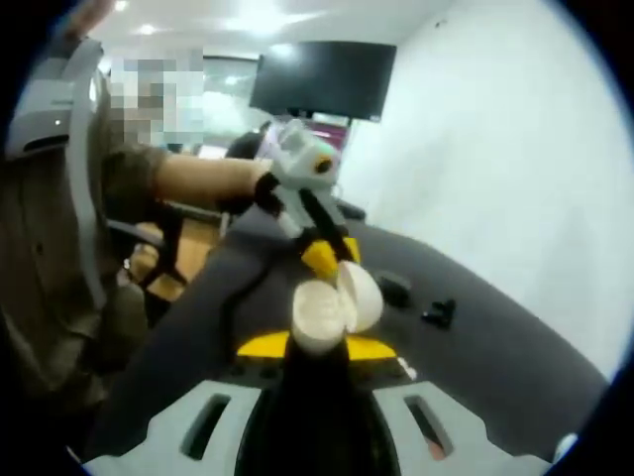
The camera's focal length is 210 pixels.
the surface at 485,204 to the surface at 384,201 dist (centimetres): 73.8
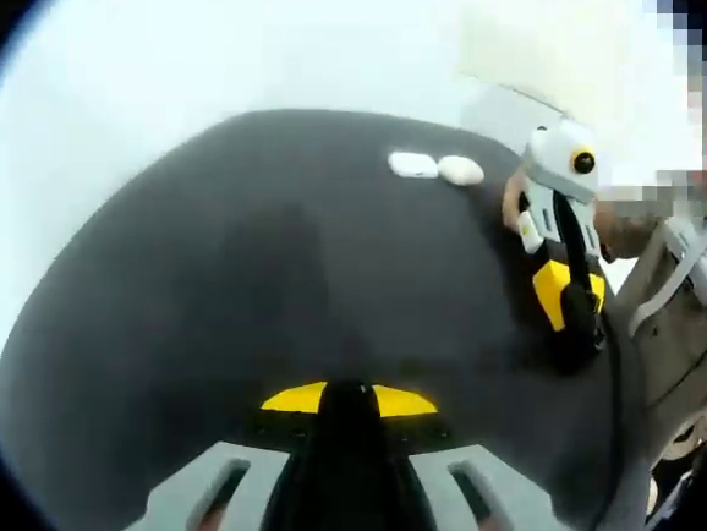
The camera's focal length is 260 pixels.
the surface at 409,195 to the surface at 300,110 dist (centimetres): 45.0
